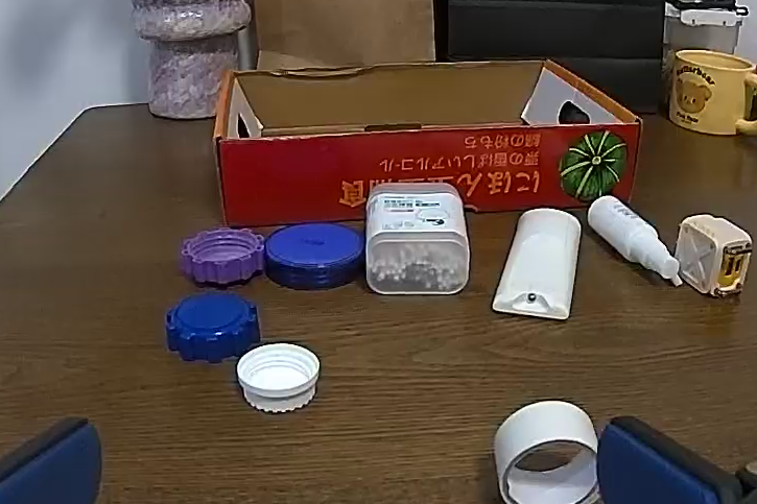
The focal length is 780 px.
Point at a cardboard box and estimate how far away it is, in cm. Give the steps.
Pixel: (514, 132)
Edges: (215, 150), (639, 128)
Apparent size = √((639 - 215)² + (150 - 128)²) = 425 px
Actual size ≈ 32.8 cm
Depth = focal length × actual size / apparent size = 780 × 32.8 / 425 = 60.2 cm
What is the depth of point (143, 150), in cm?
77.0
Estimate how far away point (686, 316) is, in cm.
45.4
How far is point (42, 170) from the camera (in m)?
0.724
